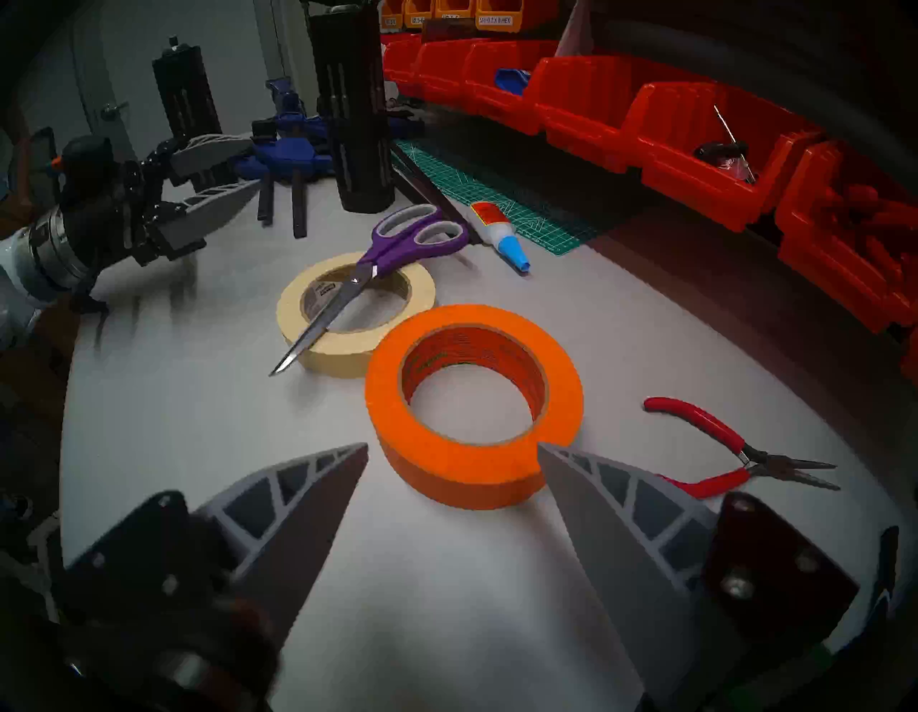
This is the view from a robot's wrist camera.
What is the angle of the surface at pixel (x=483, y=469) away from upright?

approximately 89 degrees

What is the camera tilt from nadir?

approximately 41 degrees

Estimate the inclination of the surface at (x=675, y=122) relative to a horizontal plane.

approximately 82 degrees

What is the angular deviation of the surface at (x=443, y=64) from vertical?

approximately 13 degrees

